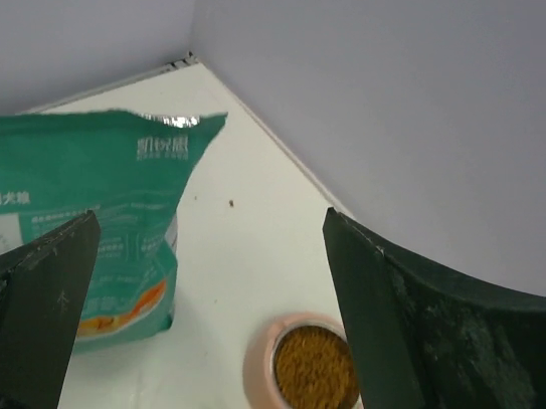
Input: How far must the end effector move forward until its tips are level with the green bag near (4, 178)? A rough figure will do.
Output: about 0.08 m
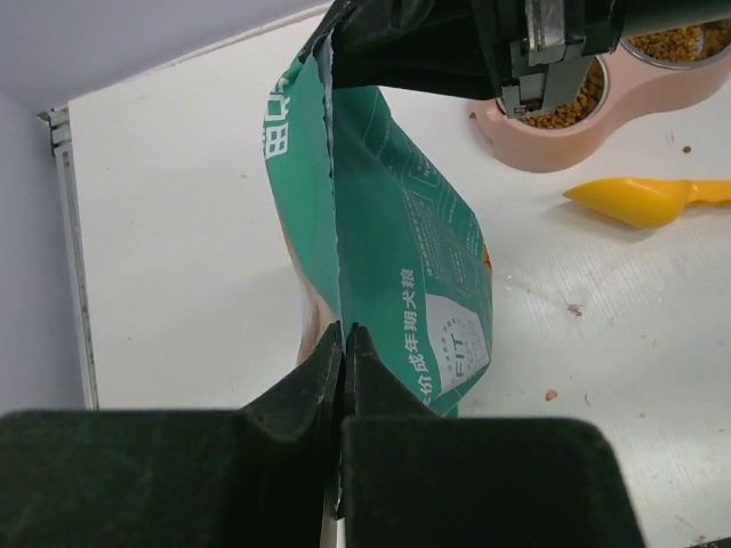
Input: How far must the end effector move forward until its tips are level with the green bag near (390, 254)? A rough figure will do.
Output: about 0.05 m
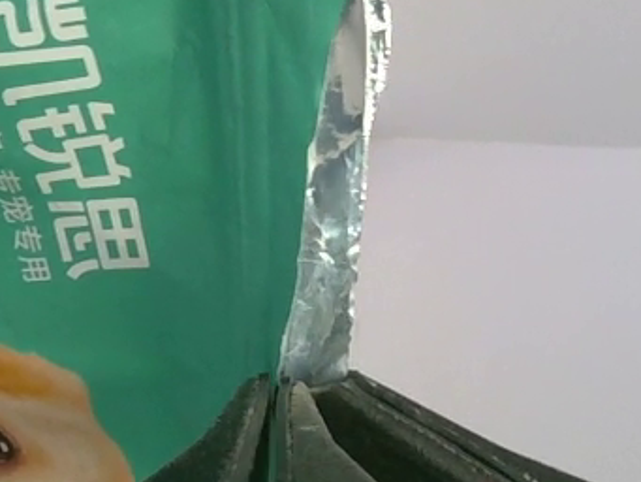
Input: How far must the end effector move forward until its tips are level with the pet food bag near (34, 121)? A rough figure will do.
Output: about 0.04 m
